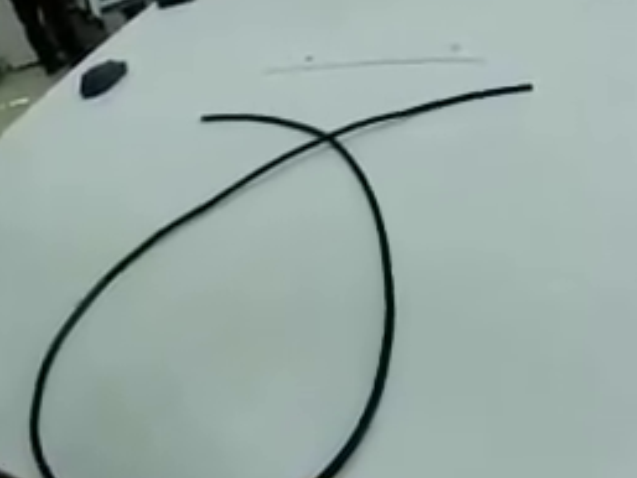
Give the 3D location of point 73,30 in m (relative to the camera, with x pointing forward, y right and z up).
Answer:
(3.136, -1.600, 1.489)

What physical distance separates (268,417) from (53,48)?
3780 millimetres

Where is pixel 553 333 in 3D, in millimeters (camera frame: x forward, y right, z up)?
(307, 154, -55)

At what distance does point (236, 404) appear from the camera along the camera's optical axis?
30.6 cm

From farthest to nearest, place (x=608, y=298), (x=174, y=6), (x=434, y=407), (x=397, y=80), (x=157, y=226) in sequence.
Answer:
(x=174, y=6)
(x=397, y=80)
(x=157, y=226)
(x=608, y=298)
(x=434, y=407)

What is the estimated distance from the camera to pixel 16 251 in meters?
0.48

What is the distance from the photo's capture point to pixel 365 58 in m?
0.64

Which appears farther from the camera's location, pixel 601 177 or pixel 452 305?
pixel 601 177

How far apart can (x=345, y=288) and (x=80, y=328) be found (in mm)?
208

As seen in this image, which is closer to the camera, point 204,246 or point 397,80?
point 204,246

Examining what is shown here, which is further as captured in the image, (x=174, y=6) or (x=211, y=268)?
(x=174, y=6)

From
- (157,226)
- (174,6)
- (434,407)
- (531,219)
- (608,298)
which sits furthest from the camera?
(174,6)

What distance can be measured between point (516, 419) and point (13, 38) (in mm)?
4460

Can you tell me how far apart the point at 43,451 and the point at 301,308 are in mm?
202

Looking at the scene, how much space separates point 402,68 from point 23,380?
1.721 ft

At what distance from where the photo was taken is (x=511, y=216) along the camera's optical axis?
389 millimetres

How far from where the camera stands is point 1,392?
0.33 m

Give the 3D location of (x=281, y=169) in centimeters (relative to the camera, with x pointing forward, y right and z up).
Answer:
(48.8, -3.4, 6.5)

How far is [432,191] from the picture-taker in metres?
0.42

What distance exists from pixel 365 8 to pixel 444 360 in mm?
652

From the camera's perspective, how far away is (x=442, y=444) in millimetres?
267

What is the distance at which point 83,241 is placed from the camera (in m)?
0.46

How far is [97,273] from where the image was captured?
0.42m
